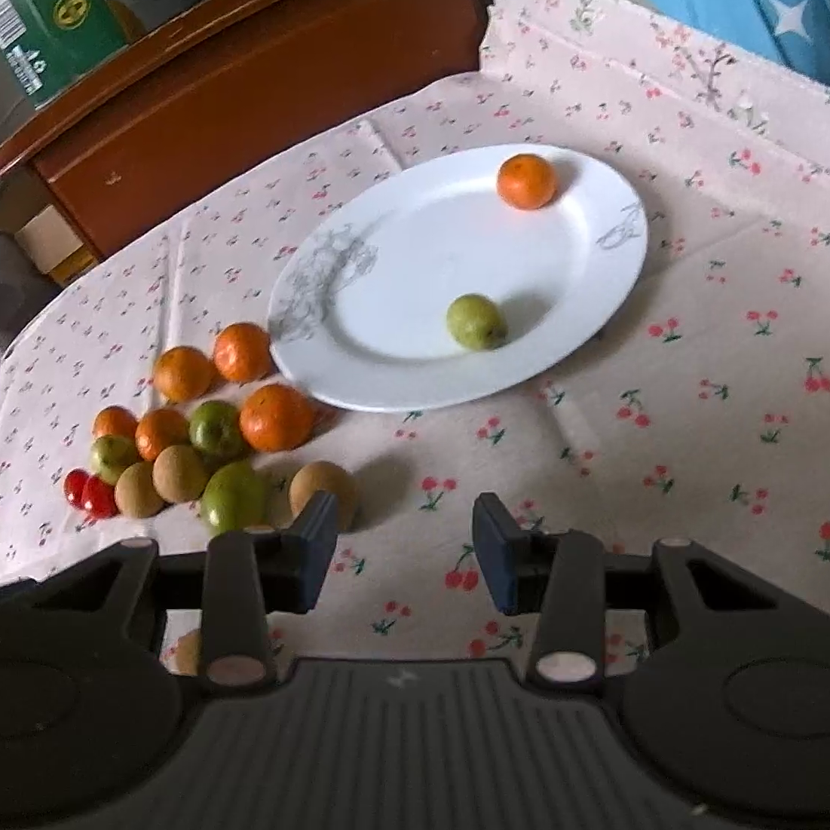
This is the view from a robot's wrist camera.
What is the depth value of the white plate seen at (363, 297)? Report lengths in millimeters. 306mm.
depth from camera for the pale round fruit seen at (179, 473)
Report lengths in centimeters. 24.8cm.
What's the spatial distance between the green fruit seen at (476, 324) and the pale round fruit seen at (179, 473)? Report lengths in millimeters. 152mm.
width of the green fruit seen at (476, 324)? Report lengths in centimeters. 2.6cm.
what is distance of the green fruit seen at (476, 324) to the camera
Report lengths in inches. 9.1in.
